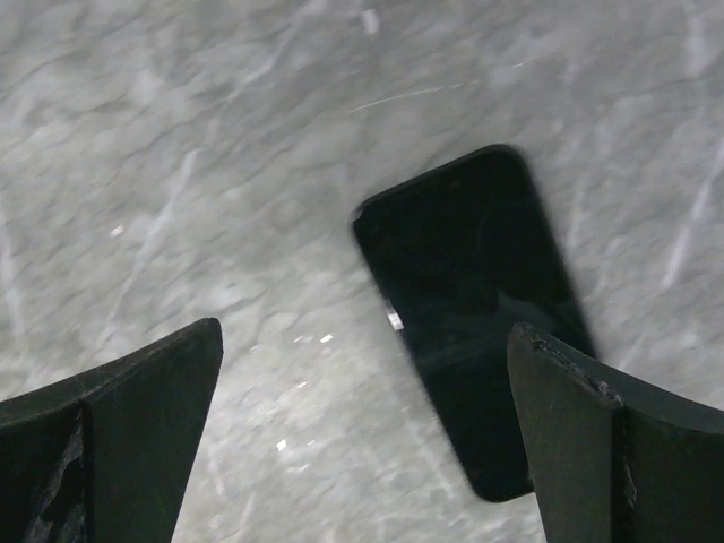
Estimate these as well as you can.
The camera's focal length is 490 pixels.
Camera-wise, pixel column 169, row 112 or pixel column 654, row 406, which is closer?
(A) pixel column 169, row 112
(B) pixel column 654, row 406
(B) pixel column 654, row 406

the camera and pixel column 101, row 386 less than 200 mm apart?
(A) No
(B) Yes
(B) Yes

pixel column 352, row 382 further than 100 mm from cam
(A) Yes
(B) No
(A) Yes

